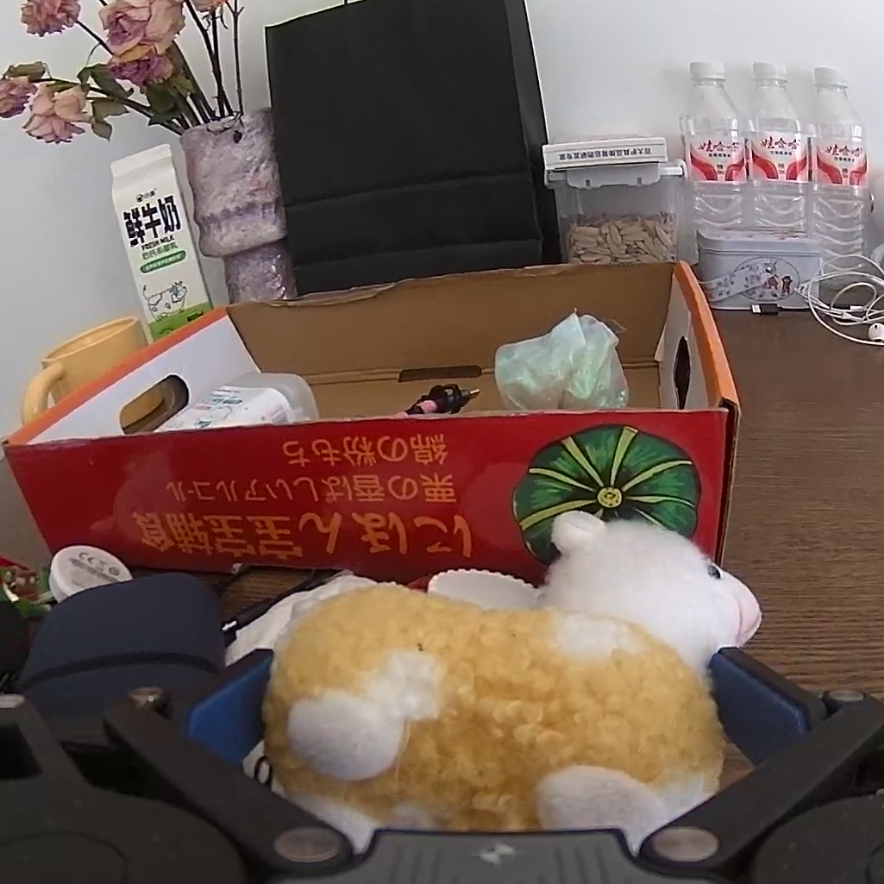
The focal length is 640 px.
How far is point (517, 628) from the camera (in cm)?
11.8
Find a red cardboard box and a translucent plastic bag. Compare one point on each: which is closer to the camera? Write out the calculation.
Red cardboard box: at (385, 494), depth ≈ 21.5 cm
Translucent plastic bag: at (573, 370), depth ≈ 28.6 cm
Depths: 21.5 < 28.6
Closer to the camera: red cardboard box
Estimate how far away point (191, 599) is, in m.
0.197
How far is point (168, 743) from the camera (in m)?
0.072
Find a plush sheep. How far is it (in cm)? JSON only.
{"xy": [410, 709], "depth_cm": 10.6}
